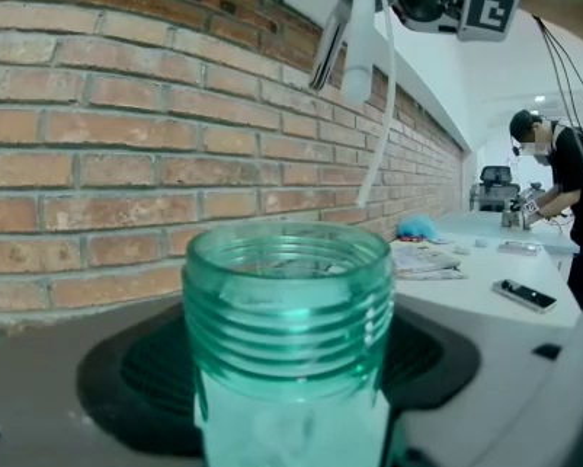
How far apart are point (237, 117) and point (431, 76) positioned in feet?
3.05

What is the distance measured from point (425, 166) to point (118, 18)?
4.760 ft

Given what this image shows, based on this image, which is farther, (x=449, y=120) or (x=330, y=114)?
(x=449, y=120)

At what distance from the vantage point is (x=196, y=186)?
34.4cm

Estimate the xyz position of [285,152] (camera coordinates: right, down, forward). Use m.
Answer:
(-0.013, -0.177, 0.455)

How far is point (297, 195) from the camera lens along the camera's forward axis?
499mm

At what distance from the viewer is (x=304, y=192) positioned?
0.51 m

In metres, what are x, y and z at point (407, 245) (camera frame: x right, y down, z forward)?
(0.443, 0.056, 0.798)

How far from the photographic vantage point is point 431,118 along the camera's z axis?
1167mm

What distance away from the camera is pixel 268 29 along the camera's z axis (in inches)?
14.04

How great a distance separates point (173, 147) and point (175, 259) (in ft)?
0.60

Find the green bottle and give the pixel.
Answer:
(287, 316)

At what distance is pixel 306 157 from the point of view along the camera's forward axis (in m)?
0.50

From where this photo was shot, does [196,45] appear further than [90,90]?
Yes

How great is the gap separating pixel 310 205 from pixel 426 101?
917 mm

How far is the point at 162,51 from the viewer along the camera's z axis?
24.6 cm

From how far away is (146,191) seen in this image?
292 millimetres

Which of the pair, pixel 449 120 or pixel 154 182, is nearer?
pixel 154 182
